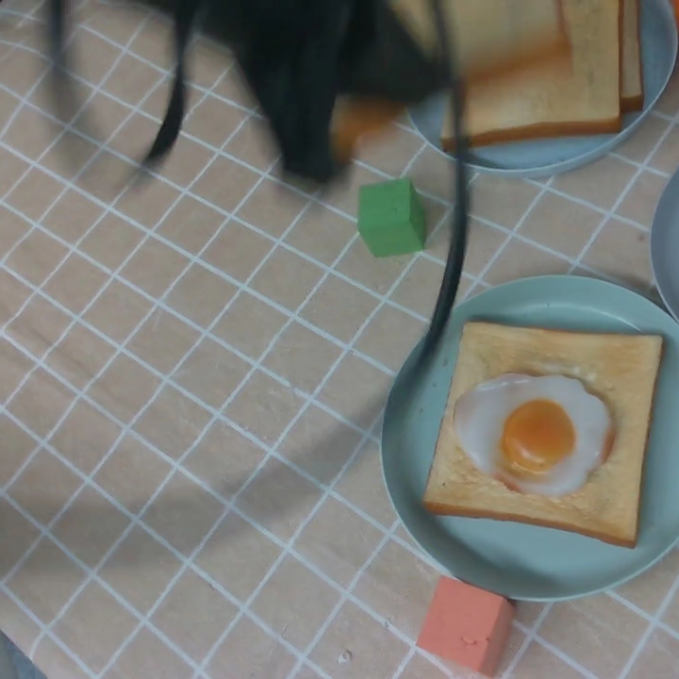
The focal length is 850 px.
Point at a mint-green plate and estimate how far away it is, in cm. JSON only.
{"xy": [538, 564], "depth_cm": 45.4}
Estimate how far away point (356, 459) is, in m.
0.510
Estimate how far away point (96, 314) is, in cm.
61.3
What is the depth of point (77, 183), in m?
0.677
